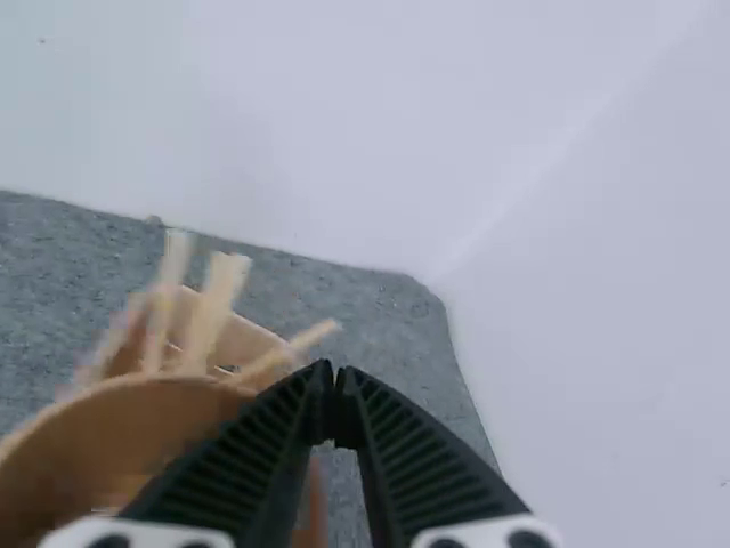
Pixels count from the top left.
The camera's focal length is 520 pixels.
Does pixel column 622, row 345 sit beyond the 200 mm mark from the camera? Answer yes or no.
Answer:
Yes
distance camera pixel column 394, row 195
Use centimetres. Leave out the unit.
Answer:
51
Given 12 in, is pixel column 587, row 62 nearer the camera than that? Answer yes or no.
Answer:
No
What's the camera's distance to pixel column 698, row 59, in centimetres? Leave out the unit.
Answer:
39
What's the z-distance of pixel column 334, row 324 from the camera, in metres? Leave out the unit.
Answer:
0.50
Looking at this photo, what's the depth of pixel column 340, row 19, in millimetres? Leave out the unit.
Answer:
359
